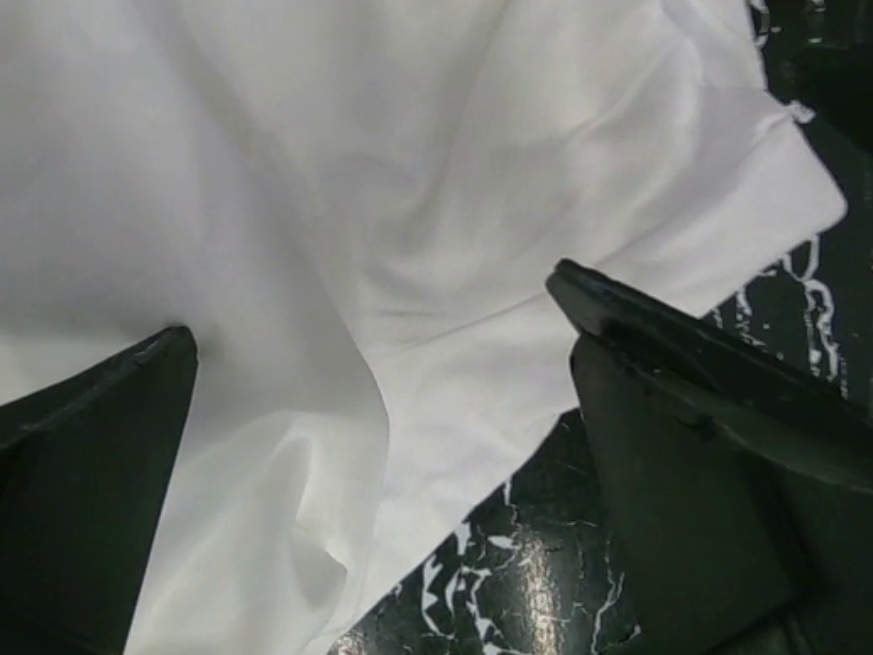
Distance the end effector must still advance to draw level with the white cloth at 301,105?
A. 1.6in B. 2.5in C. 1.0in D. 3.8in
D. 3.8in
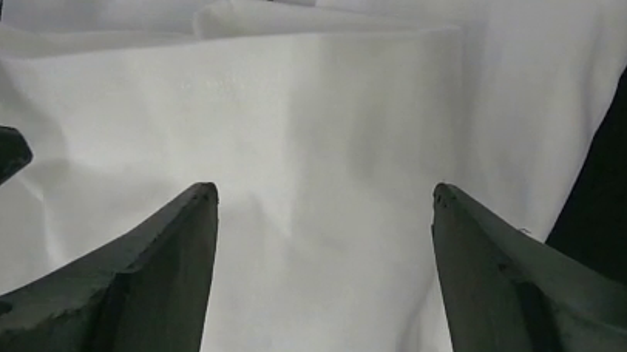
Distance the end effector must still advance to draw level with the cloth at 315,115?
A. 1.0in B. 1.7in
B. 1.7in
